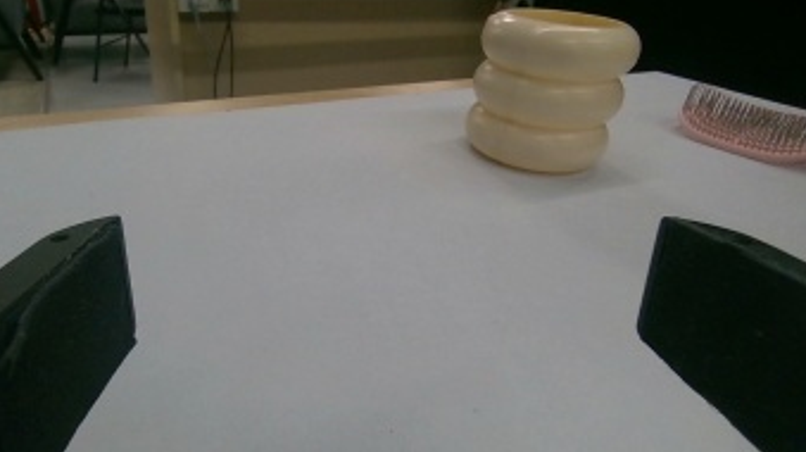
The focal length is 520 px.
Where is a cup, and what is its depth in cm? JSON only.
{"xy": [550, 89], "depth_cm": 33.7}
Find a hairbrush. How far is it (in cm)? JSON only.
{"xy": [759, 124], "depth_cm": 44.4}
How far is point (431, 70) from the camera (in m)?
1.909
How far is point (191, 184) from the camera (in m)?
0.328
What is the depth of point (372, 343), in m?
0.210
